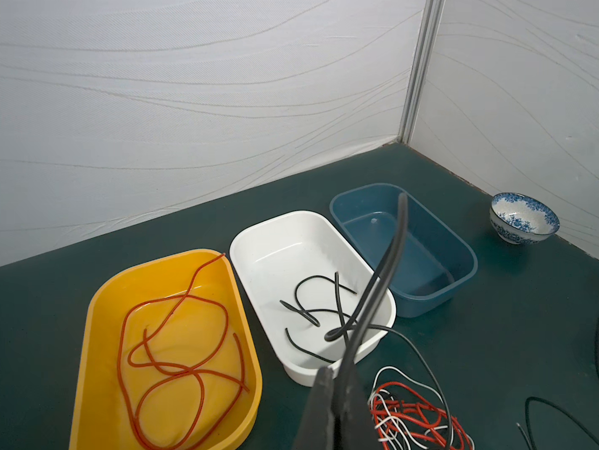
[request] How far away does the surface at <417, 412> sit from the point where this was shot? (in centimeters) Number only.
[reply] 31.6
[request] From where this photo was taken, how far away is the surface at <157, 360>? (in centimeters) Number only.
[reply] 38.2
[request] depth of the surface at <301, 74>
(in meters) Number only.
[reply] 0.590
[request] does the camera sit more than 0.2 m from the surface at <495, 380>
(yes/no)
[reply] Yes.
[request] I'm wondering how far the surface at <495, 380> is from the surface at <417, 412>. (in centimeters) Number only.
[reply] 12.1
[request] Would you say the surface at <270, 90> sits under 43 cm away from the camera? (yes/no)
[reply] No.
